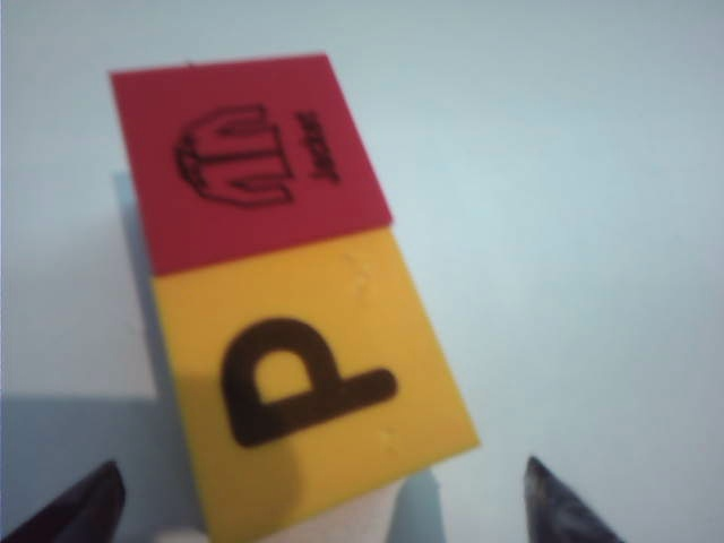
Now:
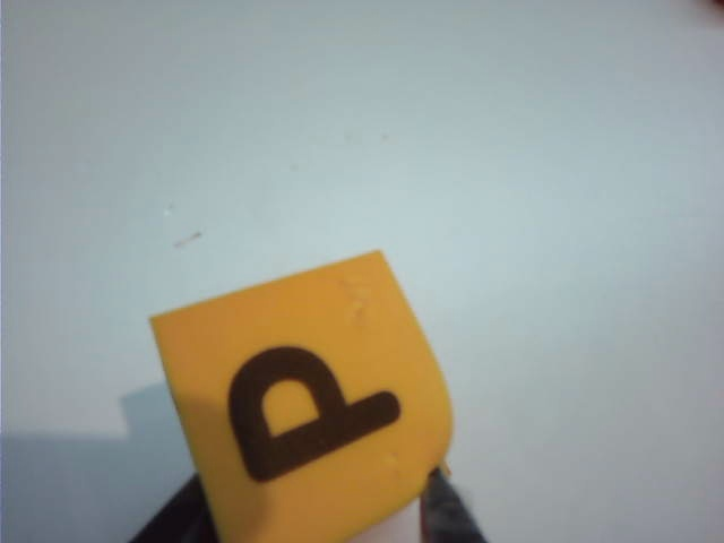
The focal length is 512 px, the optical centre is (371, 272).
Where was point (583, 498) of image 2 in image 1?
[592, 334]
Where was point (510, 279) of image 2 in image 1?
[519, 85]
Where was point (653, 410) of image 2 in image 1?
[693, 250]
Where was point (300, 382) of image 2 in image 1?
moved
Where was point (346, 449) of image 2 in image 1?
moved
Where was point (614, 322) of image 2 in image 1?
[649, 150]
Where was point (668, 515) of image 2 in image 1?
[706, 370]
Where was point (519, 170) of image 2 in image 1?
out of view
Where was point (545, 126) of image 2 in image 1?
out of view
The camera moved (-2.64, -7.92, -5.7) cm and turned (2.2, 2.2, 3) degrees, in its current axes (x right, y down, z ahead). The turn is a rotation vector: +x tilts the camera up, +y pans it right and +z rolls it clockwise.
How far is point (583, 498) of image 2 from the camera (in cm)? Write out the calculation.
Same point in image 1: (592, 334)
Lens distortion: small
With the camera's turn undone = (592, 334) rotated by (-2.2, -2.2, -3) degrees = (573, 342)
Shift in y = 342 - 498 = -156 px
Pixels from centre = 342 - 272 = 70 px
Depth = (focal length * move down - pixels from centre * move ahead) / shift = (512 * (-7.92) - 70 * (-5.7)) / (-156) = (-4055.04 - (-399)) / (-156) = -3656.04 / (-156) = 23.4 cm
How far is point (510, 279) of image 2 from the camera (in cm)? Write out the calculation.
Same point in image 1: (519, 85)
Lens distortion: small
With the camera's turn undone = (519, 85) rotated by (-2.2, -2.2, -3) degrees = (487, 102)
Shift in y = 102 - 279 = -177 px
Pixels from centre = 102 - 272 = -170 px
Depth = (focal length * move down - pixels from centre * move ahead) / shift = (512 * (-7.92) - (-170) * (-5.7)) / (-177) = (-4055.04 - 969) / (-177) = -5024.04 / (-177) = 28.4 cm
